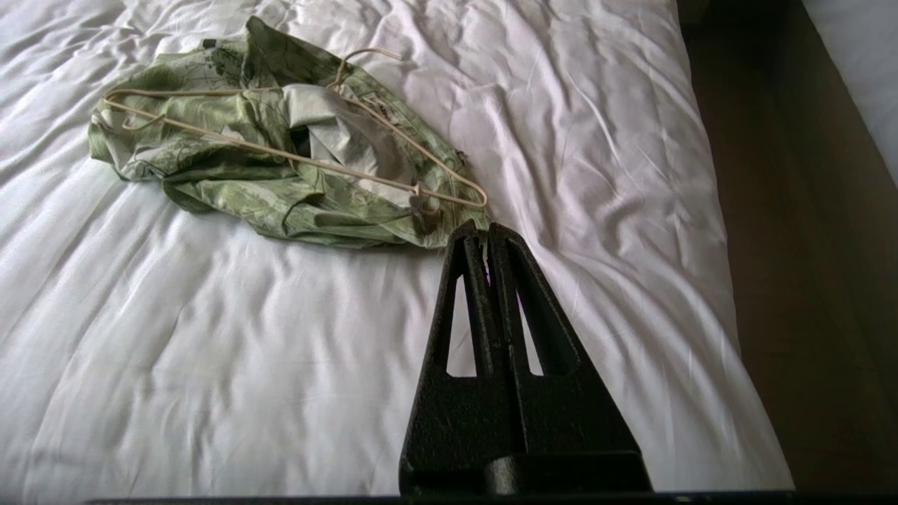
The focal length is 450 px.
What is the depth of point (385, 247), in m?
0.43
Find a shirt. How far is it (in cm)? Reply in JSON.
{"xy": [266, 189], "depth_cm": 42.0}
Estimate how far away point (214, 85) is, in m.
0.49
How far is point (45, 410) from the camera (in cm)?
34.5
